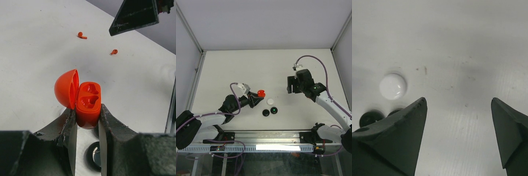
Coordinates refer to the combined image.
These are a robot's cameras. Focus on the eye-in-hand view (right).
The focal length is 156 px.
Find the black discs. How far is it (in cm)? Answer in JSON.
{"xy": [371, 118], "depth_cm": 29.1}
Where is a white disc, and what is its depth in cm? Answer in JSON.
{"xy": [393, 86], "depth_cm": 27.8}
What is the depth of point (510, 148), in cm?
9.6
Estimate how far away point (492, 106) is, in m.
0.148
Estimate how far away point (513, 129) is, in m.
0.090
